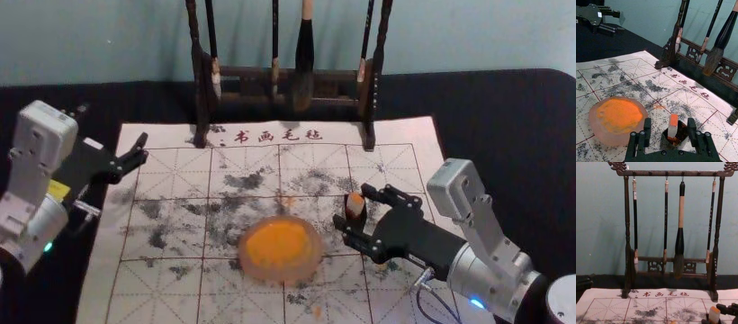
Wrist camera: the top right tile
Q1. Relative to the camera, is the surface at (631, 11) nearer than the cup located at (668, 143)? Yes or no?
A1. No

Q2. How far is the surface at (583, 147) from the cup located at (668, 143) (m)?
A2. I get 0.124 meters.

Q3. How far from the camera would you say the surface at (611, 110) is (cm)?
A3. Roughly 23.8 centimeters from the viewpoint.

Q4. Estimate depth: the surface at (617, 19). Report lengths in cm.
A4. Around 77.8 centimeters.

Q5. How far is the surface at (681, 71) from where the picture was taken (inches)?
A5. I'd estimate 16.9 inches.

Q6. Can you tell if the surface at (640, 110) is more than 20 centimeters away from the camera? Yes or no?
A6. Yes

